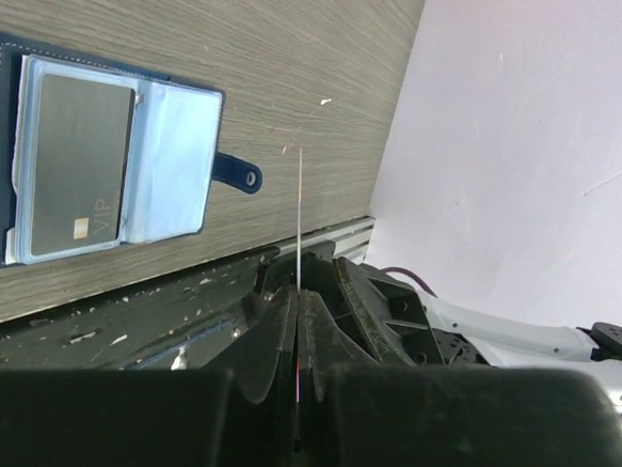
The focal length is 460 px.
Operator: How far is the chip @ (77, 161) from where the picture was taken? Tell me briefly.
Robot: About 8.9 inches from the camera.
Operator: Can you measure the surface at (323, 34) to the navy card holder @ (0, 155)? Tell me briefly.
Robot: Somewhere around 12.8 inches.
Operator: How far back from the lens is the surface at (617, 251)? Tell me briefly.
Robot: Close to 26.6 inches.
